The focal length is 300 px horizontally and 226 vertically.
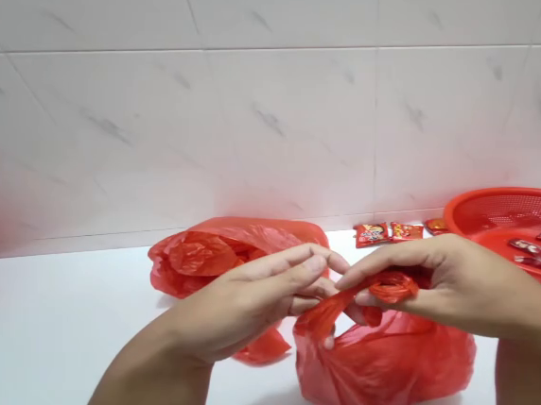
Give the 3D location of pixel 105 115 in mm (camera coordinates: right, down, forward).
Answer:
(-241, -176, 553)

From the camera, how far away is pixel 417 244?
17.4 cm

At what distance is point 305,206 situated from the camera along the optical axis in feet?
2.083

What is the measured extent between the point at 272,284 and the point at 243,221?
1.180 feet

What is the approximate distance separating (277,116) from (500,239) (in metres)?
0.542

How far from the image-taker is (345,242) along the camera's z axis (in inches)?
24.74

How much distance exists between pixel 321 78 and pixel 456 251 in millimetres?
428

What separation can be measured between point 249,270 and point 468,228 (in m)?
0.569

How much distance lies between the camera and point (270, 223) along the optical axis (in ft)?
1.781

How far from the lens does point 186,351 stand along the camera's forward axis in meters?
0.195

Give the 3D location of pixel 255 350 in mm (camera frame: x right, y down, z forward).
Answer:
(-16, 248, 389)

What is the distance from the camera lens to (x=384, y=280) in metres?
0.192

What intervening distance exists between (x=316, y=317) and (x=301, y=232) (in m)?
0.327

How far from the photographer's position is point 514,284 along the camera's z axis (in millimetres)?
141

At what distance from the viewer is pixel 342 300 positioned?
0.206 m

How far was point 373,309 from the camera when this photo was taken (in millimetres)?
197

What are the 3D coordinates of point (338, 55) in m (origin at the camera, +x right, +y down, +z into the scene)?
(0.103, -0.294, 0.445)
